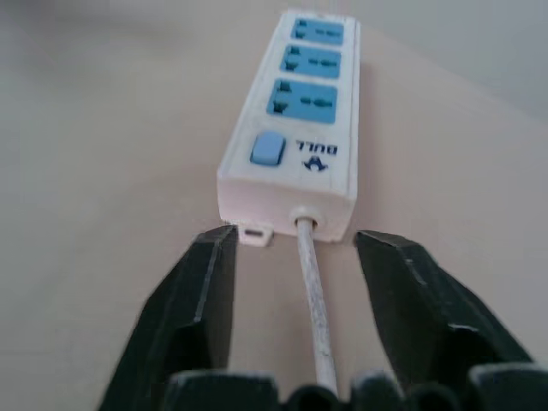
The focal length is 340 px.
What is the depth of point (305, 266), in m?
0.146
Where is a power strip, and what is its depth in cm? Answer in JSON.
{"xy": [288, 169], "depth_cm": 15.2}
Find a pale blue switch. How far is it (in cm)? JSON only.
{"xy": [269, 145], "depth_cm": 15.5}
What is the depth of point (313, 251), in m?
0.152
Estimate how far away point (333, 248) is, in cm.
17.9
